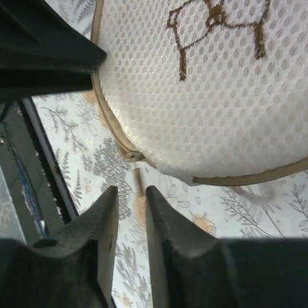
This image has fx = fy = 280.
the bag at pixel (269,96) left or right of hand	right
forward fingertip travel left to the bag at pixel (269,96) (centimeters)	0.7
